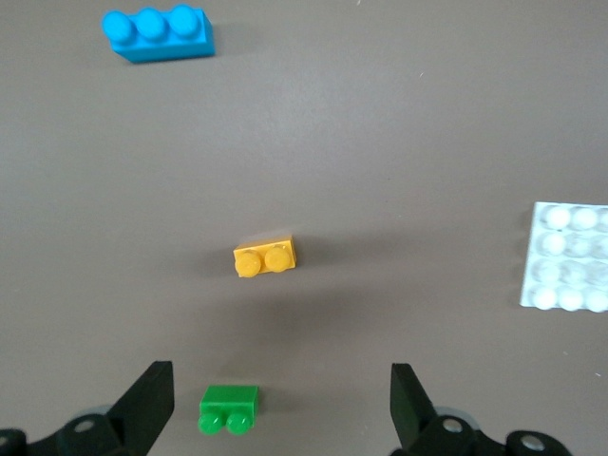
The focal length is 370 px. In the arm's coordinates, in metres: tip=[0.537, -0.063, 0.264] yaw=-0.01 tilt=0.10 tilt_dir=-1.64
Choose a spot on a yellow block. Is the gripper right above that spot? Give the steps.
Yellow block: pixel (271, 256)
Going straight down, the gripper lands at: (299, 242)
Error right in the picture: about -0.029 m
Error up in the picture: about -0.003 m
Picture right, in the arm's axes = (cos(yaw), sin(yaw)) = (cos(-0.01), sin(-0.01)) = (1.000, -0.010)
Picture up, in the arm's axes = (-sin(yaw), cos(yaw)) = (0.010, 1.000)
Move = error right * picture right + error up * picture up = -0.029 * (1.000, -0.010) + (-0.003) * (0.010, 1.000) = (-0.029, -0.003) m
Target = tip + move = (0.537, -0.063) + (-0.029, -0.003) = (0.508, -0.066) m
Length of the move = sqrt((-0.029)^2 + (-0.003)^2) = 0.029 m
Lined up (within 0.02 m)? 0.029 >= 0.02, so no
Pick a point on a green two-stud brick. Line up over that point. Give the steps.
Green two-stud brick: pixel (229, 406)
Going straight down, the gripper lands at: (299, 242)
Error right in the picture: about -0.086 m
Error up in the picture: about -0.186 m
Picture right, in the arm's axes = (cos(yaw), sin(yaw)) = (cos(-0.01), sin(-0.01)) = (1.000, -0.010)
Picture up, in the arm's axes = (-sin(yaw), cos(yaw)) = (0.010, 1.000)
Move = error right * picture right + error up * picture up = -0.086 * (1.000, -0.010) + (-0.186) * (0.010, 1.000) = (-0.088, -0.185) m
Target = tip + move = (0.537, -0.063) + (-0.088, -0.185) = (0.449, -0.248) m
Length of the move = sqrt((-0.088)^2 + (-0.185)^2) = 0.205 m
Lined up before the move (within 0.02 m)? 0.205 >= 0.02, so no
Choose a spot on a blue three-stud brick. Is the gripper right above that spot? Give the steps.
Blue three-stud brick: pixel (150, 35)
Going straight down, the gripper lands at: (299, 242)
Error right in the picture: about -0.136 m
Error up in the picture: about 0.216 m
Picture right, in the arm's axes = (cos(yaw), sin(yaw)) = (cos(-0.01), sin(-0.01)) = (1.000, -0.010)
Picture up, in the arm's axes = (-sin(yaw), cos(yaw)) = (0.010, 1.000)
Move = error right * picture right + error up * picture up = -0.136 * (1.000, -0.010) + 0.216 * (0.010, 1.000) = (-0.134, 0.217) m
Target = tip + move = (0.537, -0.063) + (-0.134, 0.217) = (0.403, 0.154) m
Length of the move = sqrt((-0.134)^2 + 0.217^2) = 0.255 m
Lined up (within 0.02 m)? 0.255 >= 0.02, so no
